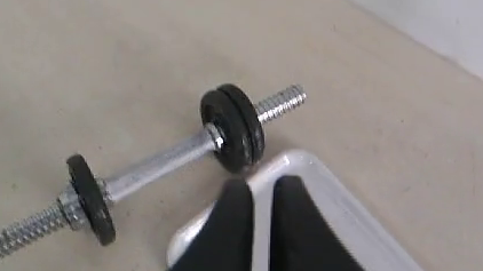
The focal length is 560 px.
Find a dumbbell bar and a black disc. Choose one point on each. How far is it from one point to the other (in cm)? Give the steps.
Dumbbell bar: pixel (230, 133), depth ≈ 59.4 cm
Black disc: pixel (86, 186), depth ≈ 53.8 cm
Offset in the image plane ≈ 14.0 cm
Depth offset = 59.4 − 53.8 = 5.6 cm
Total distance = √(offset in the image plane² + depth offset²) = √(14.0² + 5.6²) = 15.1 cm
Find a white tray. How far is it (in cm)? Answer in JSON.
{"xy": [373, 247], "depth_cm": 58.5}
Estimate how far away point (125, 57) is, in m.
0.730
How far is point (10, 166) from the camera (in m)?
0.637
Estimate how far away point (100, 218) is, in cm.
53.2
